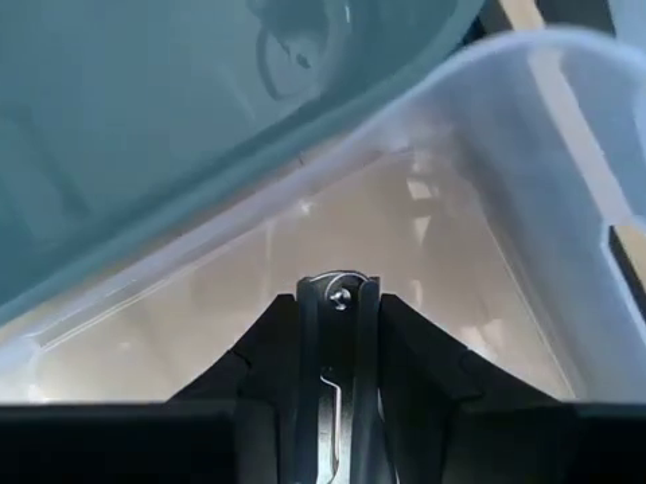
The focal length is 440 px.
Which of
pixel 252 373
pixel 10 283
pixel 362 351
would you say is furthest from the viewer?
pixel 10 283

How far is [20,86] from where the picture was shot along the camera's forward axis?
5.32 inches

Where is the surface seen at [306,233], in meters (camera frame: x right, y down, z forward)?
(-0.006, -0.003, 0.140)

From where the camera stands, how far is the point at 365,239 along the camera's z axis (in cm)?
14.0

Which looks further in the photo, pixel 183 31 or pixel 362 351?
pixel 183 31

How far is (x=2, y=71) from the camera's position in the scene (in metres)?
0.14

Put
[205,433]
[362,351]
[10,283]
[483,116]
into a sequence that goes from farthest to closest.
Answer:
[10,283]
[483,116]
[362,351]
[205,433]

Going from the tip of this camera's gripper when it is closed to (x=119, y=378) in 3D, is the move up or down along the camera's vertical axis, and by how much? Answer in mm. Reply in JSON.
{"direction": "down", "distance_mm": 31}

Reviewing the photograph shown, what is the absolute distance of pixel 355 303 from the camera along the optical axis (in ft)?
0.31

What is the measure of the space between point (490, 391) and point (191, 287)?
0.350 ft

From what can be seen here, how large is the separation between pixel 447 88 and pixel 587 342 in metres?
0.09

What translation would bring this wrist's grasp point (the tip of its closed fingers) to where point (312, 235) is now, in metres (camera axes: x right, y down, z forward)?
(-0.007, -0.020, 0.031)

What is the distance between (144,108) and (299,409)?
0.10 meters

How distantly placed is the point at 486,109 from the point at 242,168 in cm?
7.4

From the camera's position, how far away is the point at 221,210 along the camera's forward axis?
141 millimetres

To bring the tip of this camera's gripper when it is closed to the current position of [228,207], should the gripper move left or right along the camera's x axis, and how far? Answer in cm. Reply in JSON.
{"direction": "left", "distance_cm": 3.5}

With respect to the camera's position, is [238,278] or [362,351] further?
[238,278]

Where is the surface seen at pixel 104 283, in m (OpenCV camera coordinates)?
(-0.076, 0.014, 0.146)

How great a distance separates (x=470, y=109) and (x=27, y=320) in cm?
16.4

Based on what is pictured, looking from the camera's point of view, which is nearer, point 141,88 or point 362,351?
point 362,351

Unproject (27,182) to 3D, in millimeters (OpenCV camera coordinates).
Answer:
(-100, -20, 142)

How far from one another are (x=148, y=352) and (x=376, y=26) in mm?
129

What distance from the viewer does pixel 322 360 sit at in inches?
3.68

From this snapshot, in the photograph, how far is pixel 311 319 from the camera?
0.304ft

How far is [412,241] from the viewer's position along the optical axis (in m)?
0.14

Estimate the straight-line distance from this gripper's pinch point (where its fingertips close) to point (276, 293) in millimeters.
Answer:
39

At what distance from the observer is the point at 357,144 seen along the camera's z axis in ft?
0.44
